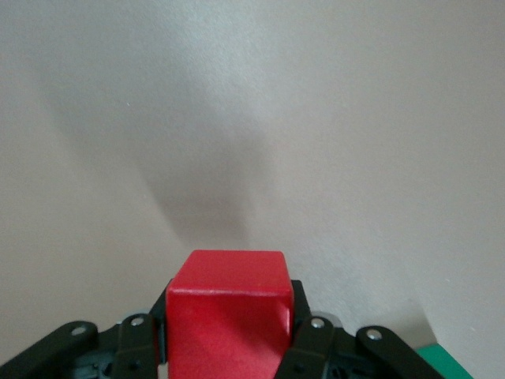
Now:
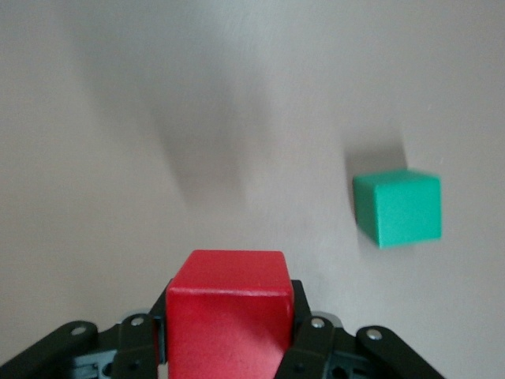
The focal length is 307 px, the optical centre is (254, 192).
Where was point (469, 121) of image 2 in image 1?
[489, 287]
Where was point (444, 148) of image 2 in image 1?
[469, 318]
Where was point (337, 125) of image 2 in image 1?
[351, 313]
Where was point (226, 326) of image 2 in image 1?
moved
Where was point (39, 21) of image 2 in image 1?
[37, 265]
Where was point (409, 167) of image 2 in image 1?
[436, 341]
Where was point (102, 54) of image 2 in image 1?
[102, 285]
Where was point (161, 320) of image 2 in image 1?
on the gripper
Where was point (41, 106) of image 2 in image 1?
hidden
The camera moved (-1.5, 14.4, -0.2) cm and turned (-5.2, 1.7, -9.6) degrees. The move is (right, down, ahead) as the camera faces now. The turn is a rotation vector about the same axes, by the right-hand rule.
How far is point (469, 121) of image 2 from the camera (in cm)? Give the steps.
Same point in image 1: (489, 287)
Lens distortion: small
Without the rotation = (489, 287) rotated by (5.2, -1.7, 9.6) degrees = (453, 291)
Disparity in y = 291 - 121 = 170 px
Pixels from centre = 291 - 192 = 99 px
Depth = (focal length * move down - pixels from centre * move ahead) / disparity = (307 * 14.4 - 99 * (-0.2)) / 170 = (4420.8 - (-19.8)) / 170 = 4440.6 / 170 = 26.1 cm
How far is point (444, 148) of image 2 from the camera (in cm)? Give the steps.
Same point in image 1: (469, 318)
Lens distortion: small
Without the rotation = (469, 318) rotated by (5.2, -1.7, 9.6) degrees = (428, 316)
Disparity in y = 316 - 148 = 168 px
Pixels from centre = 316 - 192 = 124 px
Depth = (focal length * move down - pixels from centre * move ahead) / disparity = (307 * 14.4 - 124 * (-0.2)) / 168 = (4420.8 - (-24.8)) / 168 = 4445.6 / 168 = 26.5 cm
